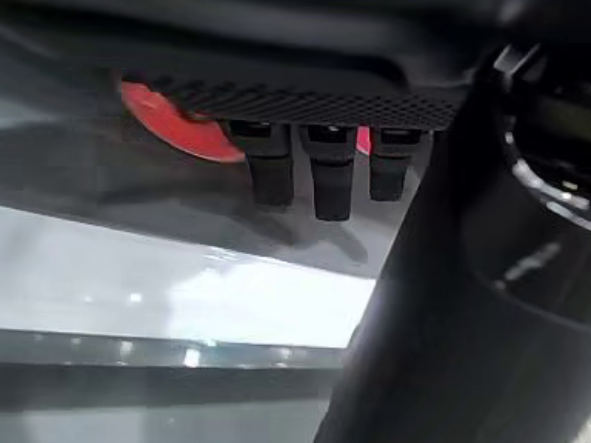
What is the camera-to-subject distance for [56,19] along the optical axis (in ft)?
0.192

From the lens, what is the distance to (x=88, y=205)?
168 millimetres

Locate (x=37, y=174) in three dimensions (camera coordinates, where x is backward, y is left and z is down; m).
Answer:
(-0.162, 0.077, -0.015)

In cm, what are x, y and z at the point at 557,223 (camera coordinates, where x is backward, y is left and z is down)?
(-4.6, -2.8, 0.0)

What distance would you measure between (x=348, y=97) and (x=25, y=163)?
124 millimetres

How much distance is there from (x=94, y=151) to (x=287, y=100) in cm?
10.9

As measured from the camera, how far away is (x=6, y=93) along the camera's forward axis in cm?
15.2

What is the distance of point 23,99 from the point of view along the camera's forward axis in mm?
154

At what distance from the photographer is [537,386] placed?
0.176 ft

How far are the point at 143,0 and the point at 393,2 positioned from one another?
27 millimetres

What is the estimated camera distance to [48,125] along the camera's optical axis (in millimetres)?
158

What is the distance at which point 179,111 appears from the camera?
14.8 cm

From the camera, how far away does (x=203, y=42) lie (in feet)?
0.199

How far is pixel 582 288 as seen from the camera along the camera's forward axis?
0.047 metres

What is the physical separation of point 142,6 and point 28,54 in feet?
0.364

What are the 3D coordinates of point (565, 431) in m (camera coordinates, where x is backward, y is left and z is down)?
(-0.057, -0.035, 0.028)

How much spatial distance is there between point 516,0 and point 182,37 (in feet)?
0.130

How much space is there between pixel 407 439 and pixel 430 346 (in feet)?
0.050
